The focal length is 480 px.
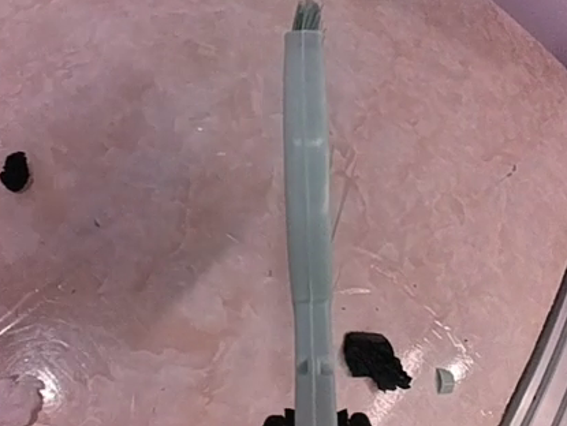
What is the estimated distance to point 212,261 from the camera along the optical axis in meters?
0.299

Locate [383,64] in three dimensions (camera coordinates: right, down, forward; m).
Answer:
(0.091, -0.136, 0.423)

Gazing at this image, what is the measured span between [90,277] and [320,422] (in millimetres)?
225

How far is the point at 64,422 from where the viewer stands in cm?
23.3

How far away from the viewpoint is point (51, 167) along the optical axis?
0.957 ft

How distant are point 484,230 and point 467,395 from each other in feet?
0.453

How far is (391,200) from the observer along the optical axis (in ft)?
1.180

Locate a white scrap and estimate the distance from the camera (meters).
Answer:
(3,399), 0.227 meters

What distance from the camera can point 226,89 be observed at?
1.174ft

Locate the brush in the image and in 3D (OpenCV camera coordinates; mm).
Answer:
[308, 194], at (5, -4, 101)

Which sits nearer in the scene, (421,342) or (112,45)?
(421,342)

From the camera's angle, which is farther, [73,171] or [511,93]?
[511,93]

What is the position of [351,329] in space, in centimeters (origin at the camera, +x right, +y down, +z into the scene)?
(4.4, 7.6, 30.6)

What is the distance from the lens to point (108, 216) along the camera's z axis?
29.1 cm

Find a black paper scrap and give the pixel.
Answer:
(375, 361)

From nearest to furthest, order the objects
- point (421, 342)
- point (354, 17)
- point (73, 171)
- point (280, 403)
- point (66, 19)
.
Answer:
1. point (280, 403)
2. point (73, 171)
3. point (421, 342)
4. point (66, 19)
5. point (354, 17)

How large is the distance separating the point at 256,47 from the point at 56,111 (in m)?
0.171

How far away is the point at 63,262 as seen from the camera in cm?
27.0

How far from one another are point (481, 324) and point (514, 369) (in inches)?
1.81

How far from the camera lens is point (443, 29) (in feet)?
1.571
